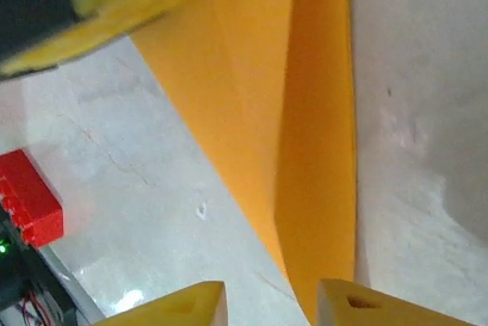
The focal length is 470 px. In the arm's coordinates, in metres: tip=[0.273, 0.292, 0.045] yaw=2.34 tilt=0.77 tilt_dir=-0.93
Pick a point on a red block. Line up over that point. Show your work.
Red block: at (34, 208)
Going straight down, the gripper lands at: (370, 231)
Offset right in the image ≈ -0.240 m
Offset up in the image ≈ -0.088 m (measured in the arm's xy plane; from this camera angle, the point appears above the landing spot)
Image right, in the arm's axes = (cos(yaw), sin(yaw)) = (cos(2.34), sin(2.34)) = (-0.696, 0.718)
Image up, in the arm's axes = (-sin(yaw), cos(yaw)) = (-0.718, -0.696)
Move = offset right * image right + offset up * image up = -0.240 * (-0.696, 0.718) + (-0.088) * (-0.718, -0.696) = (0.230, -0.111) m
Goal = tip + move = (0.273, 0.292) + (0.230, -0.111) = (0.503, 0.181) m
Distance to move = sqrt(0.230^2 + (-0.111)^2) = 0.255 m
Lined up before moving (within 0.02 m)? 0.255 >= 0.02, so no
